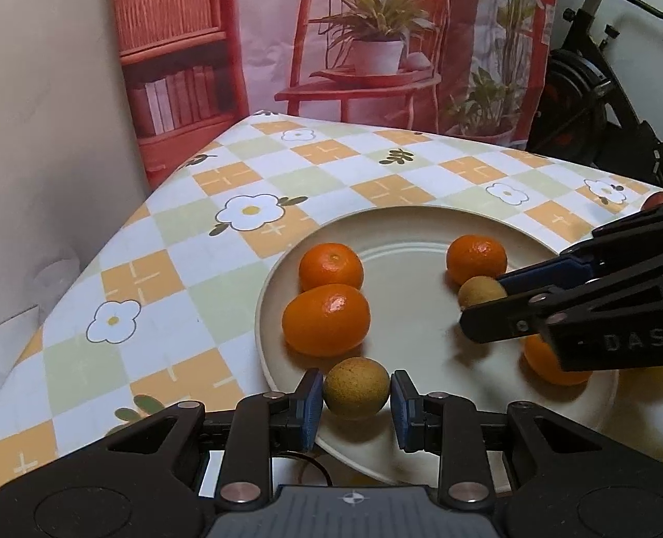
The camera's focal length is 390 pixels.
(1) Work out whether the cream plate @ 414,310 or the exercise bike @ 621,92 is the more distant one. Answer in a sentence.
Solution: Between the cream plate @ 414,310 and the exercise bike @ 621,92, the more distant from the lens is the exercise bike.
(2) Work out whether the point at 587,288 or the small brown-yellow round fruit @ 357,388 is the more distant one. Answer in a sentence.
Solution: Between the point at 587,288 and the small brown-yellow round fruit @ 357,388, the more distant from the lens is the small brown-yellow round fruit @ 357,388.
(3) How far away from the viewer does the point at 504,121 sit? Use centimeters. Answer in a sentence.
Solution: Seen from the camera, the point at 504,121 lies at a depth of 110.7 cm.
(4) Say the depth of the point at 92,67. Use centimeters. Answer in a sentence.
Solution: In camera coordinates, the point at 92,67 has a depth of 68.1 cm.
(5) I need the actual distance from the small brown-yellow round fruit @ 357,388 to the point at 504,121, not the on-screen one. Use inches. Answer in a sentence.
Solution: In the real scene, the small brown-yellow round fruit @ 357,388 and the point at 504,121 are separated by 48.3 in, point to point.
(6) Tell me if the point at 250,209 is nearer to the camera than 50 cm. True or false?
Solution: true
